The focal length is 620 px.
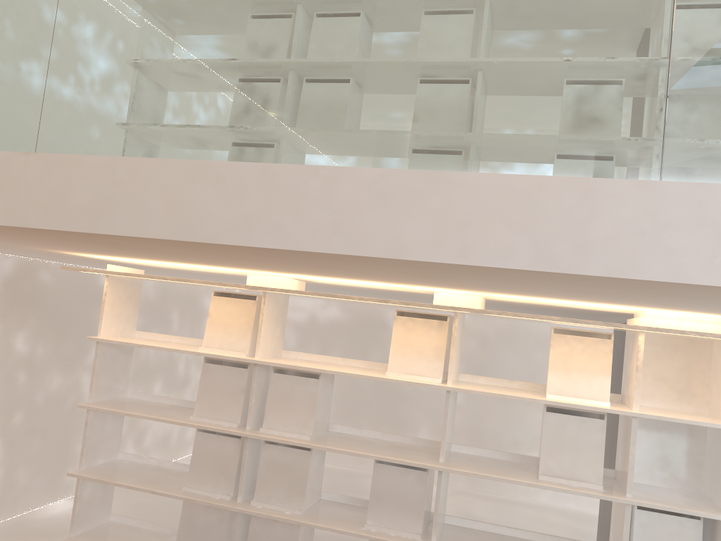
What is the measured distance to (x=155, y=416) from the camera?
2.95 metres

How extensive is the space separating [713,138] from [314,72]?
3.36ft

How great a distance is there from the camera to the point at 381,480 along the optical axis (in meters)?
2.75

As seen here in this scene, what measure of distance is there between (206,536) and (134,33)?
2218mm

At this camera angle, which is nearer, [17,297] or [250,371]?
[250,371]

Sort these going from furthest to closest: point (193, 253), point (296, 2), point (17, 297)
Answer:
point (17, 297) > point (193, 253) > point (296, 2)

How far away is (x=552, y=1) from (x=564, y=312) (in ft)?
7.14

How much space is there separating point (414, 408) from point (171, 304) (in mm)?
2784

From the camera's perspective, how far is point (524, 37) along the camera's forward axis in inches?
62.9

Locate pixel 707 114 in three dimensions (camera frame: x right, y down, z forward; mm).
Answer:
(816, -366, 1466)

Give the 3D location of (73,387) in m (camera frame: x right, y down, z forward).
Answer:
(-2.24, 0.91, 4.88)

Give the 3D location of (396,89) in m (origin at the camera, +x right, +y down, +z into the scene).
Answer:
(0.10, -0.49, 1.67)

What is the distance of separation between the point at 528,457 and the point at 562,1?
1.99 meters

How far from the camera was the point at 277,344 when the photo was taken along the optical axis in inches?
122

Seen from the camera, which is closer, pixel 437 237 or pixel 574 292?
pixel 437 237

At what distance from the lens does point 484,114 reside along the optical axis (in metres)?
1.60

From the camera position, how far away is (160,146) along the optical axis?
1848mm

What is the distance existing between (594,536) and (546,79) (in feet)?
16.6

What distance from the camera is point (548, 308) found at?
3.16 meters

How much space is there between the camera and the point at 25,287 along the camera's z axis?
4333 millimetres

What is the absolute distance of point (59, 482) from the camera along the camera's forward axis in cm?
482

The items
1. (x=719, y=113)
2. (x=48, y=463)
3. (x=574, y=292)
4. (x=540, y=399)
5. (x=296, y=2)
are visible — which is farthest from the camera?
(x=48, y=463)

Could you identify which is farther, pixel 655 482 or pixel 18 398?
pixel 18 398
